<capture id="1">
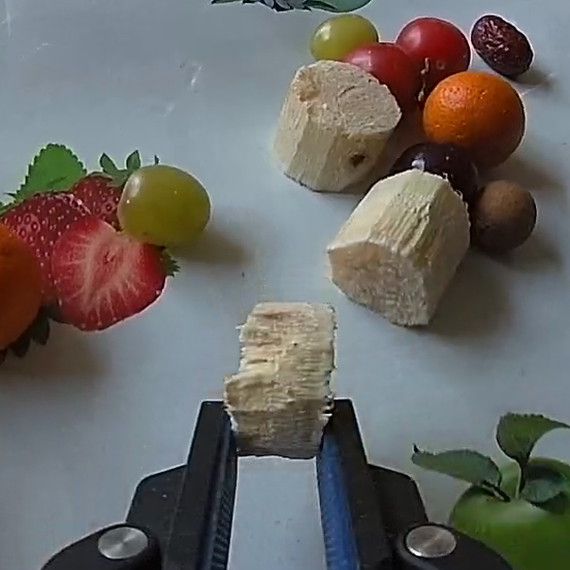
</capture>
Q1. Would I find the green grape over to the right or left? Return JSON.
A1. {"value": "left"}

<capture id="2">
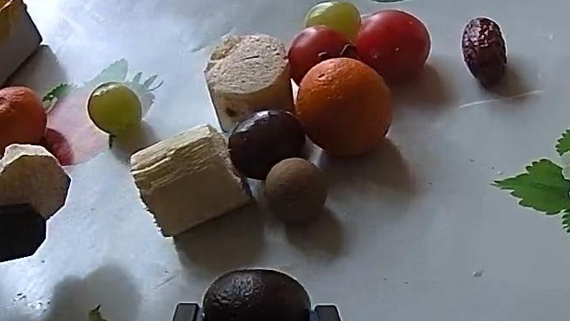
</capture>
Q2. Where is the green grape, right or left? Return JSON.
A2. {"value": "left"}

